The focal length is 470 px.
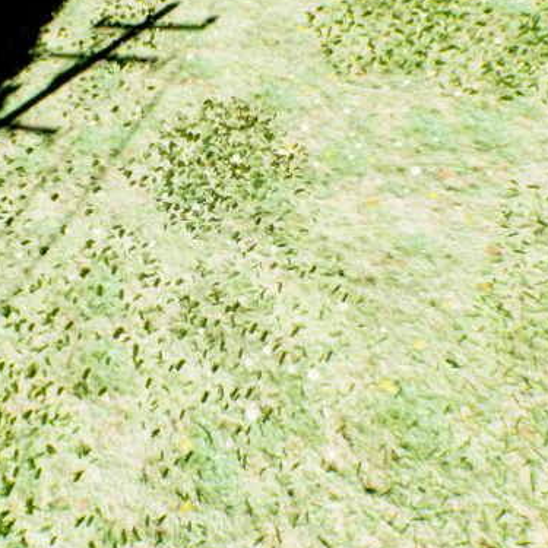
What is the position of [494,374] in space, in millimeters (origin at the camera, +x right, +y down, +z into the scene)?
(1562, 693, 3815)

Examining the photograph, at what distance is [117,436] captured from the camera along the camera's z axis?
3.90 metres

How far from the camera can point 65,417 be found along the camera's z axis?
3.97m

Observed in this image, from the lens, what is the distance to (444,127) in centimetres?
490

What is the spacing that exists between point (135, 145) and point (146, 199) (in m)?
0.90

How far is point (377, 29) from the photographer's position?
18.6 ft

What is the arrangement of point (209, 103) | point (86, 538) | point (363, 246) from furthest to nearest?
point (209, 103)
point (363, 246)
point (86, 538)

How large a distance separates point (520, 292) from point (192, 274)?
274 cm

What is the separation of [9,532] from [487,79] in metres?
6.07

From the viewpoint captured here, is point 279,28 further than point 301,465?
Yes

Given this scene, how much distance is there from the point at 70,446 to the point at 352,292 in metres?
2.70

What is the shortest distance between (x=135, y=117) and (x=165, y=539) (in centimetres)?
455

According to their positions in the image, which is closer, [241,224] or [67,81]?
[241,224]

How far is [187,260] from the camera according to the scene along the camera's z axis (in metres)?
4.58

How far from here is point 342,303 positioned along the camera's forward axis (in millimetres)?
4128

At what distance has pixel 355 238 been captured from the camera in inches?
175

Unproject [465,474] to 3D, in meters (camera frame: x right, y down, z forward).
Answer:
(1.23, 1.30, 3.56)

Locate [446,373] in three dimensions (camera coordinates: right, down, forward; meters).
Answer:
(1.23, 0.69, 3.79)

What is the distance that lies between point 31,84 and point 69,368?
184 inches

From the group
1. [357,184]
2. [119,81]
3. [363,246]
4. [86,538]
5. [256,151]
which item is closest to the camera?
[86,538]

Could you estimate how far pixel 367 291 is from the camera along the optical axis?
4.22 metres

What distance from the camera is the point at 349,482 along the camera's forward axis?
11.8 feet

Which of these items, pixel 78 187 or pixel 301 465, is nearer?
pixel 301 465
